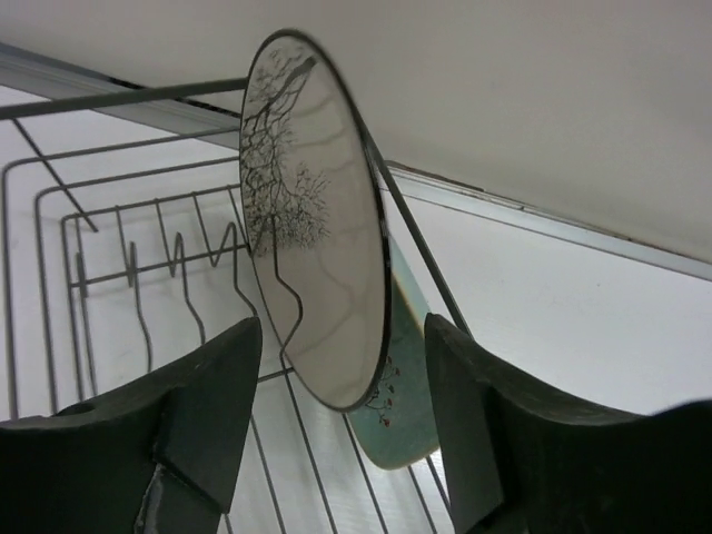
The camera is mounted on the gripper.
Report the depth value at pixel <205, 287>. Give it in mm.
354 mm.
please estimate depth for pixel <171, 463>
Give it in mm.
80 mm.
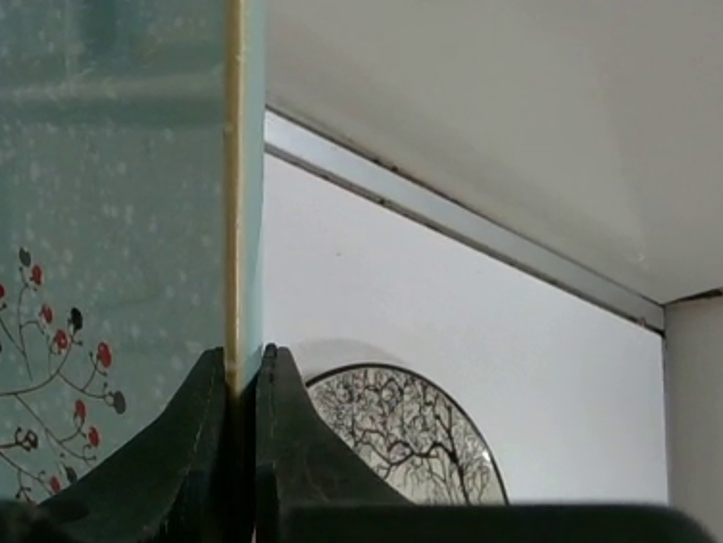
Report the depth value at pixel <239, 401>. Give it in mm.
111 mm.
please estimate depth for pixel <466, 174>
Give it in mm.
526 mm.
